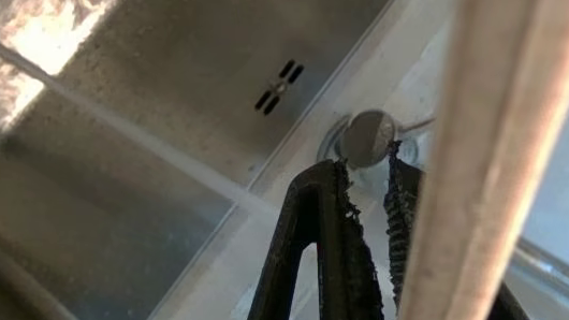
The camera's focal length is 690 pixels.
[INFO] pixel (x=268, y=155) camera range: 533 millimetres
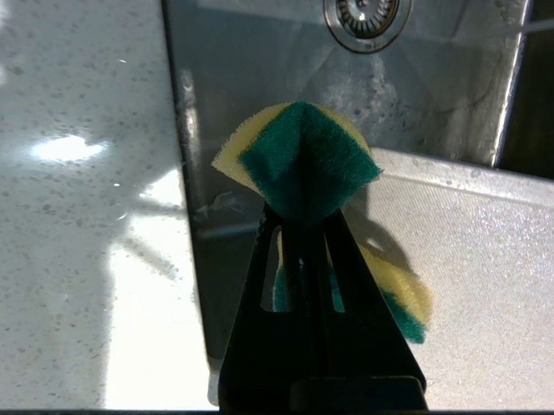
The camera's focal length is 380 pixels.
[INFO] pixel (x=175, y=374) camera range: 279 millimetres
